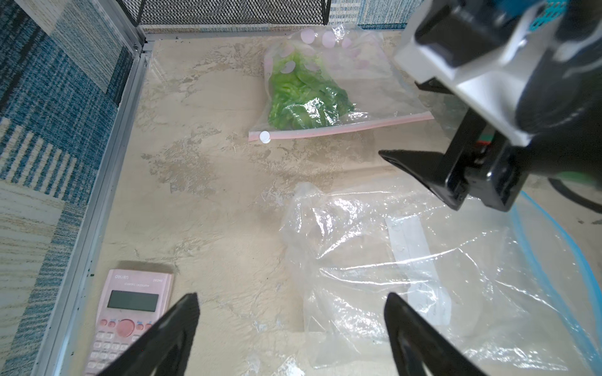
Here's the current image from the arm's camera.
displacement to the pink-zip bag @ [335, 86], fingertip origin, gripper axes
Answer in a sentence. Relative to the jaws and in their own frame, the pink-zip bag is 6.3 centimetres right, 6.6 centimetres up and 26.2 centimetres forward.
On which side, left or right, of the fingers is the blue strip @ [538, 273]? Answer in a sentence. To bring the tool in line with the blue strip @ [538, 273], nudge it right.
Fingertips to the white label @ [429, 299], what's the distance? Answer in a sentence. Measured from the fingertips, the white label @ [429, 299] is 27.4 centimetres away.
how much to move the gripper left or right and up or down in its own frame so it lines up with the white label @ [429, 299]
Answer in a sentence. The sideways and vertical offset from the gripper's axis to the white label @ [429, 299] is 18.2 centimetres right and 16.6 centimetres down.
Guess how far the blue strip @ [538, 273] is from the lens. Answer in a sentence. The blue strip @ [538, 273] is at a depth of 28.9 centimetres.
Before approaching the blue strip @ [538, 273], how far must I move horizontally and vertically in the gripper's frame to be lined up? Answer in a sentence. The alignment correction needed for the blue strip @ [538, 273] in the gripper's own frame is 33.9 centimetres right and 14.6 centimetres down.
